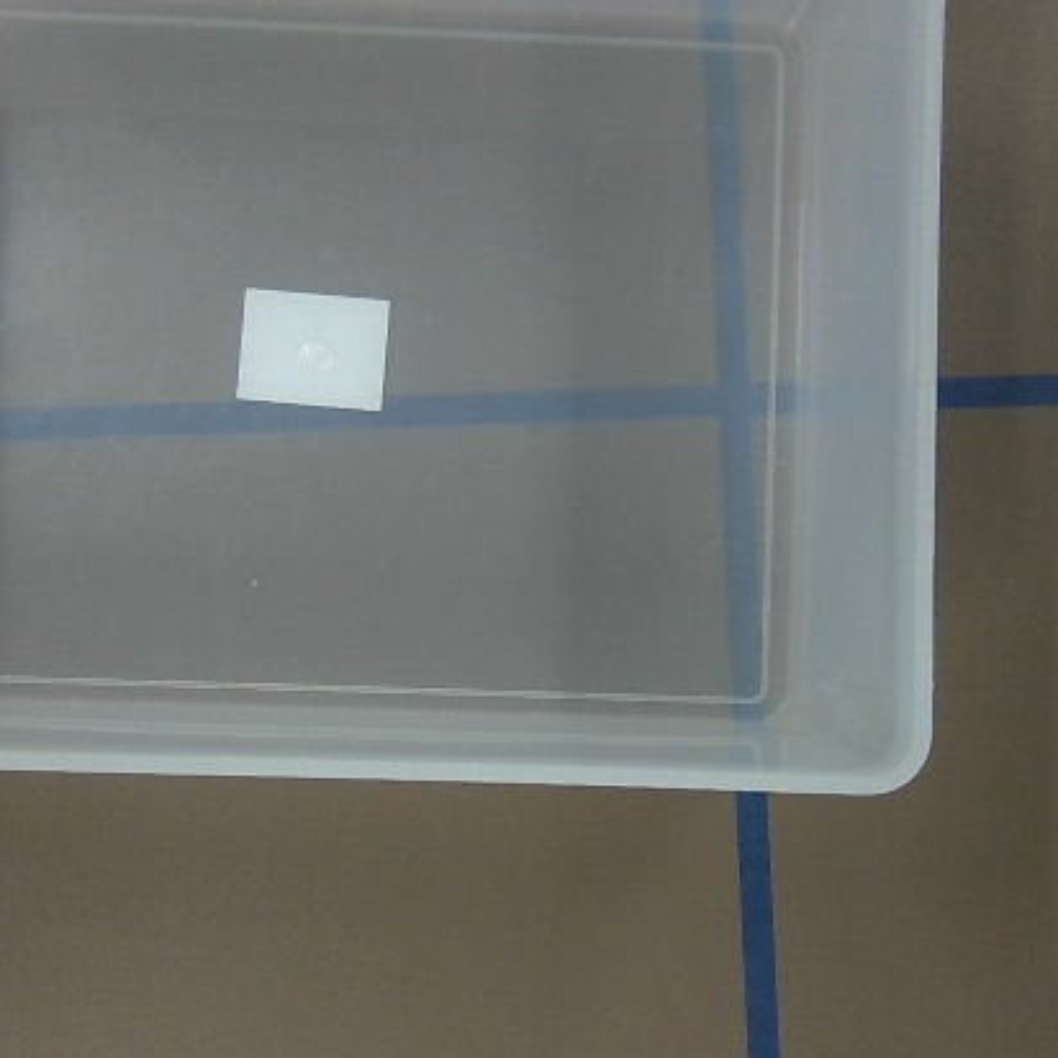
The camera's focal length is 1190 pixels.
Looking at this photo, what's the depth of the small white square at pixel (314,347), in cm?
37 cm
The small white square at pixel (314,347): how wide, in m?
0.04 m
